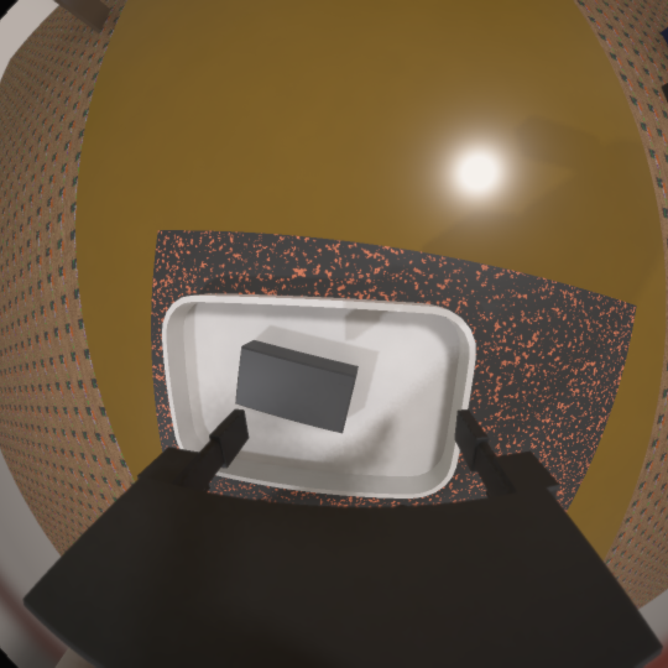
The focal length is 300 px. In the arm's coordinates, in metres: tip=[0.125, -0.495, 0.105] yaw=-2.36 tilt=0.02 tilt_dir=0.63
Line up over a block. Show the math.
Block: at (295, 385)
Going straight down, the gripper lands at: (357, 377)
Offset right in the picture ~ -0.038 m
Offset up in the picture ~ 0.001 m
Picture right, in the arm's axes = (cos(yaw), sin(yaw)) = (cos(-2.36), sin(-2.36)) = (-0.710, -0.704)
Picture up, in the arm's axes = (-sin(yaw), cos(yaw)) = (0.704, -0.710)
Move = offset right * picture right + offset up * picture up = -0.038 * (-0.710, -0.704) + 0.001 * (0.704, -0.710) = (0.028, 0.026) m
New position = tip + move = (0.125, -0.495) + (0.028, 0.026) = (0.153, -0.469) m
Distance to move = sqrt(0.028**2 + 0.026**2) = 0.038 m
Lined up before the move (within 0.02 m)? 0.038 >= 0.02, so no
